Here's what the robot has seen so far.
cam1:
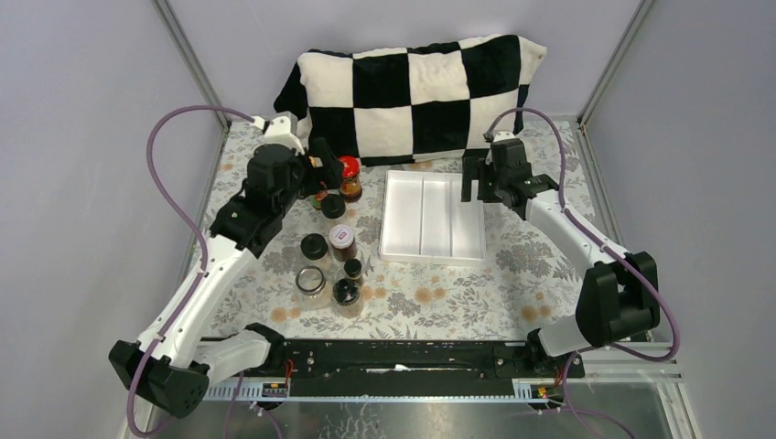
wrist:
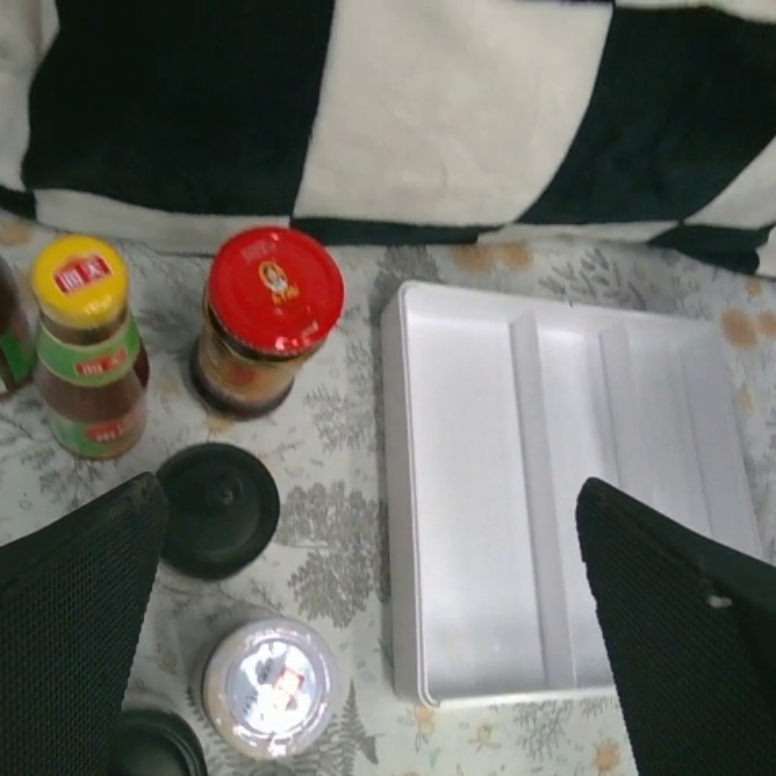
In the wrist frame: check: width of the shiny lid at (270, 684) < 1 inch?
No

